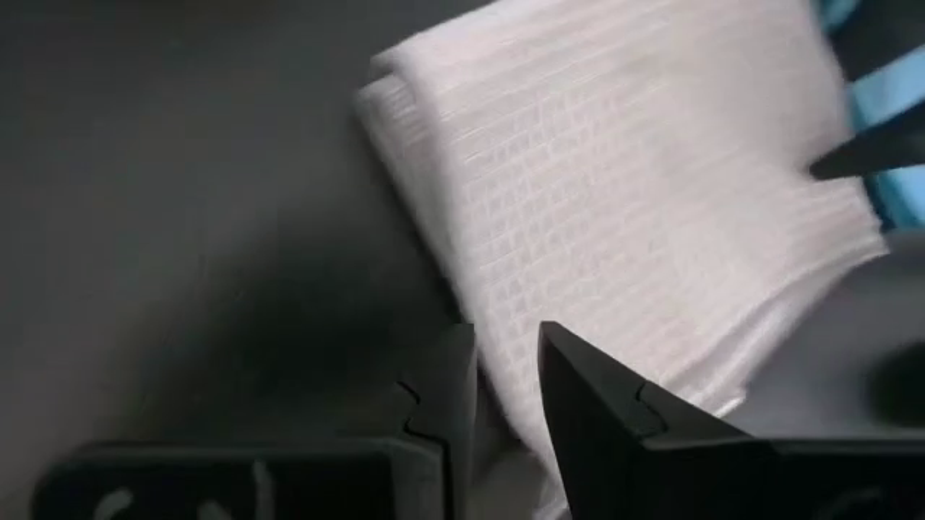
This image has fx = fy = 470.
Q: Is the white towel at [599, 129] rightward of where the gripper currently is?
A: yes
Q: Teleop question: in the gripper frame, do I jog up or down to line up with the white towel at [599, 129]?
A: up
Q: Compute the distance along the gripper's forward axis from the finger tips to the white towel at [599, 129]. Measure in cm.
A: 8.7 cm
